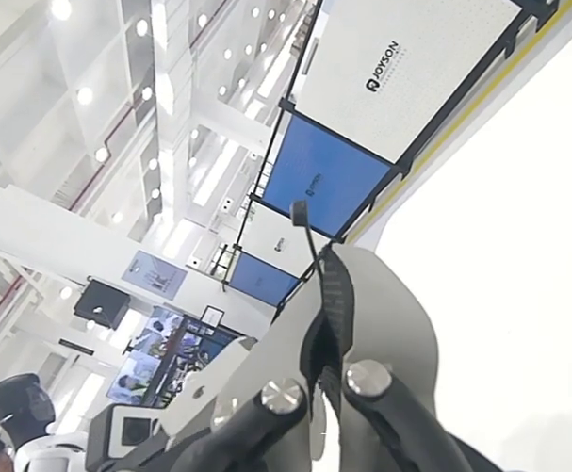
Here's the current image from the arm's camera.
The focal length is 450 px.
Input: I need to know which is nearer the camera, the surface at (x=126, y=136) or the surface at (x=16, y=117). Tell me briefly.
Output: The surface at (x=16, y=117), I think.
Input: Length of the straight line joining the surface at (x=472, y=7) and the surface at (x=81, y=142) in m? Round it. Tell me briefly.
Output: About 5.3 metres, straight-line.
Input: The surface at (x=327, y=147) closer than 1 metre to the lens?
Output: no
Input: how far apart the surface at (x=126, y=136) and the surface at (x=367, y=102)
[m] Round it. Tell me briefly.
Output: Just about 4.5 metres.
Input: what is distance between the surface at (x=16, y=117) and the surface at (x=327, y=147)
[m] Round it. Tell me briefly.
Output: It comes to 3.7 metres.
